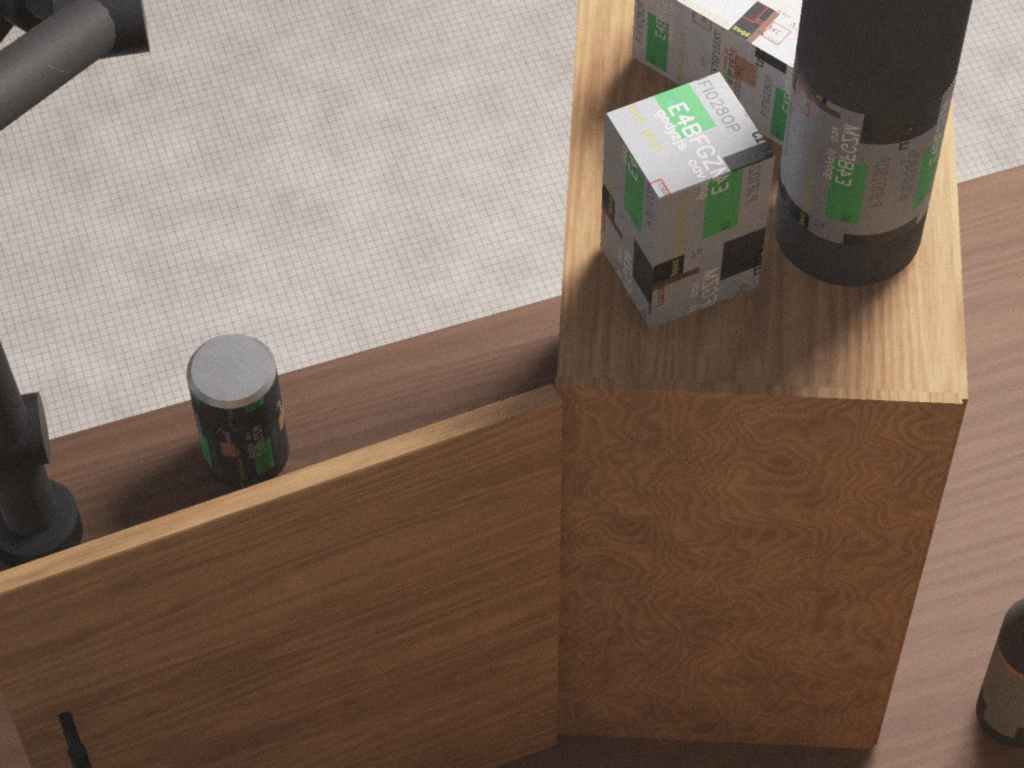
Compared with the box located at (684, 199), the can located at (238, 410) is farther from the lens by 1.5 ft.
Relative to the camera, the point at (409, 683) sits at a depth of 5.3 ft.
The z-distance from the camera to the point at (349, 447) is 6.4 ft.
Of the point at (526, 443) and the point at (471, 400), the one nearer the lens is the point at (526, 443).
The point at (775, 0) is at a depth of 4.9 ft.
